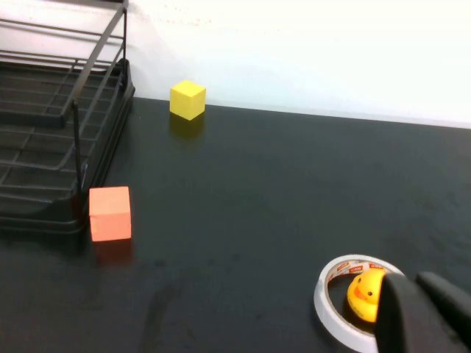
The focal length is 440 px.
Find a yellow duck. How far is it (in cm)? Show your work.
Location: (364, 293)
Opposite edges: (359, 318), (370, 267)
Size in the image = sqrt((370 - 359)^2 + (318 - 267)^2) = 52 px
Physical size ≈ 4.5 cm
Distance from the camera = focal length * physical size / size in the image = 440 * 4.5 / 52 = 38.1 cm
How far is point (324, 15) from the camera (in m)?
0.573
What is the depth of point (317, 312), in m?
0.389
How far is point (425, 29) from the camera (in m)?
0.582
